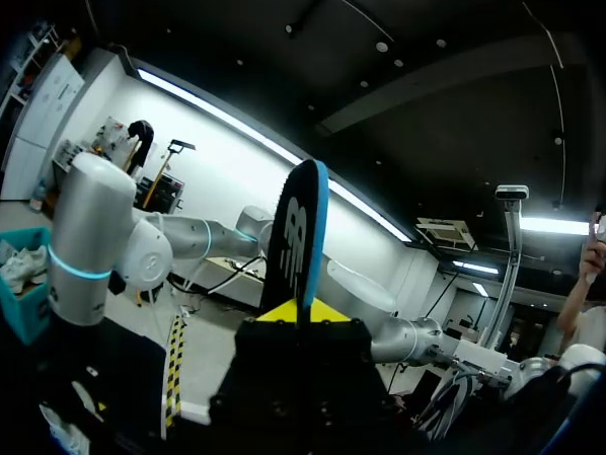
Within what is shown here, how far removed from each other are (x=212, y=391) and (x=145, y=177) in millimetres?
2663

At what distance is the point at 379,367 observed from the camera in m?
3.027

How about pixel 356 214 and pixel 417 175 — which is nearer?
pixel 417 175

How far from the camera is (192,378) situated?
122.5cm

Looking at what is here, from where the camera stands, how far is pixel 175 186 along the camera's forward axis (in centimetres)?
240.4

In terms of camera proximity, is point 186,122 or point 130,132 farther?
point 186,122

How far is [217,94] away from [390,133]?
255.2cm

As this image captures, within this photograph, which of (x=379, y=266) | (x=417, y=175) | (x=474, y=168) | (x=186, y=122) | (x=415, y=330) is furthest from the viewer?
(x=379, y=266)

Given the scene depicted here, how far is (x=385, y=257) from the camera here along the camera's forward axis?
14.542 ft

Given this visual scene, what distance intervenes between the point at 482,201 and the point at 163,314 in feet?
15.890

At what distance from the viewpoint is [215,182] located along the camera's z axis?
9.520ft

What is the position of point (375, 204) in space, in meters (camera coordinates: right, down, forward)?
(1.307, -0.418, 3.688)

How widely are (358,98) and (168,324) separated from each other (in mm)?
3188

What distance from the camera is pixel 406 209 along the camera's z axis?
13.134 ft

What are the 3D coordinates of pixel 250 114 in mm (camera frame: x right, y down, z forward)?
(-747, -1626, 2693)

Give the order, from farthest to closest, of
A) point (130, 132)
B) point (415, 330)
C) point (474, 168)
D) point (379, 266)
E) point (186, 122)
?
point (379, 266) → point (186, 122) → point (474, 168) → point (130, 132) → point (415, 330)

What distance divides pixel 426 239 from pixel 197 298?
4.436 meters

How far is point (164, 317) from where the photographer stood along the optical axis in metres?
1.816

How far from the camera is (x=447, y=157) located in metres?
2.410

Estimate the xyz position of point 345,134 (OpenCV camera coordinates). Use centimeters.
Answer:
(67.3, -148.2, 313.2)

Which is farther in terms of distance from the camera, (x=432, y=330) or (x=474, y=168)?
(x=474, y=168)

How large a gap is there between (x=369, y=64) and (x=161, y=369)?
2801 millimetres

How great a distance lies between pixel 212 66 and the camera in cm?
234.4
